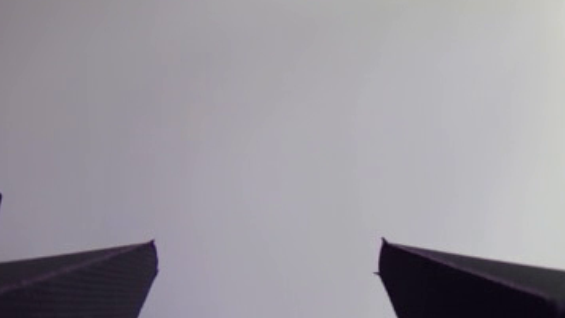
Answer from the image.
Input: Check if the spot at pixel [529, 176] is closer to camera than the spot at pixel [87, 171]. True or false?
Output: True.
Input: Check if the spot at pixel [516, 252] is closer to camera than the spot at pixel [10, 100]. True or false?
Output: True.
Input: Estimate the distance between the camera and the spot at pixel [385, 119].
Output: 81.5 centimetres.
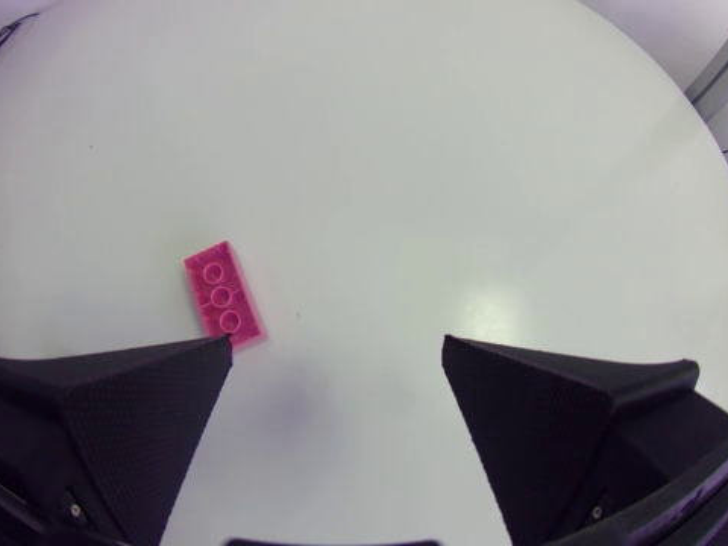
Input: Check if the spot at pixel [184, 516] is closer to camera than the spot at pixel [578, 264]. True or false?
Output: True.
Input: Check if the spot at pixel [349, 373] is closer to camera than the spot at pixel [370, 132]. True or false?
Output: True.
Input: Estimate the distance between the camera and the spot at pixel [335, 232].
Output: 22.6 centimetres.
